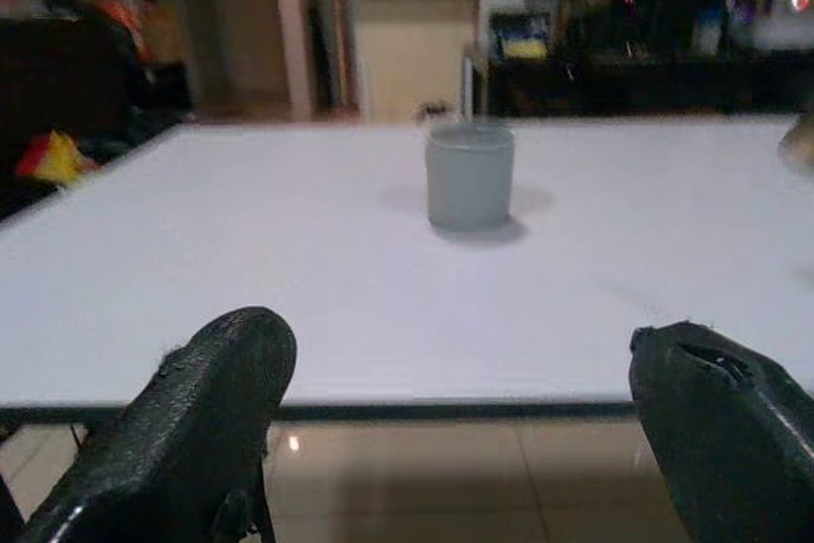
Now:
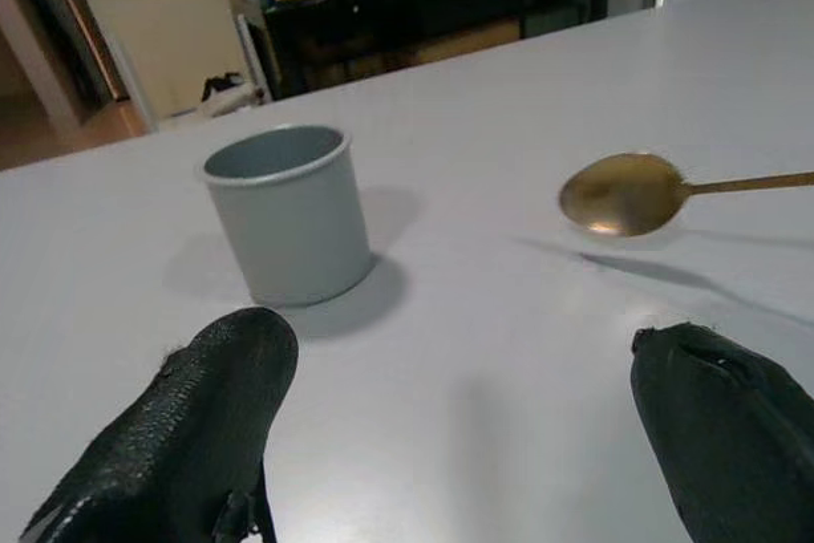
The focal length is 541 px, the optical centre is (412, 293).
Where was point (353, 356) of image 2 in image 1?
[477, 258]
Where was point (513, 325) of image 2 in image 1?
[583, 269]
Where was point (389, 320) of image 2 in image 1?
[506, 249]
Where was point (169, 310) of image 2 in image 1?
[373, 214]
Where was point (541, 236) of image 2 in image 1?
[629, 234]
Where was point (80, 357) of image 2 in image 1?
[317, 222]
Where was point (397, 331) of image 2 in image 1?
[509, 254]
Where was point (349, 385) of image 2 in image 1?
[469, 269]
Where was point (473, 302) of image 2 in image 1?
[564, 253]
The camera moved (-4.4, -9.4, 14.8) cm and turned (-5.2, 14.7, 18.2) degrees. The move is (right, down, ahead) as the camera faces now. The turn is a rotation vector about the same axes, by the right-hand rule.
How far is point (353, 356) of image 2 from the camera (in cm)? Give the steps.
Match in image 1: (477, 258)
Lens distortion: small
Without the rotation = (477, 258) rotated by (5.2, -14.7, -18.2) degrees = (317, 212)
Shift in y = 212 − 356 = -144 px
Pixels from centre = 212 − 293 = -81 px
Depth = (focal length × move down − pixels from centre × move ahead) ÷ shift = (541 × (-9.4) − (-81) × 14.8) ÷ (-144) = (-5085.4 − (-1198.8)) ÷ (-144) = -3886.6 ÷ (-144) = 27.0 cm
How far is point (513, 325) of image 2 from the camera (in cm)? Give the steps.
Match in image 1: (583, 269)
Lens distortion: small
Without the rotation = (583, 269) rotated by (5.2, -14.7, -18.2) degrees = (419, 193)
Shift in y = 193 − 325 = -132 px
Pixels from centre = 193 − 293 = -100 px
Depth = (focal length × move down − pixels from centre × move ahead) ÷ shift = (541 × (-9.4) − (-100) × 14.8) ÷ (-132) = (-5085.4 − (-1480)) ÷ (-132) = -3605.4 ÷ (-132) = 27.3 cm
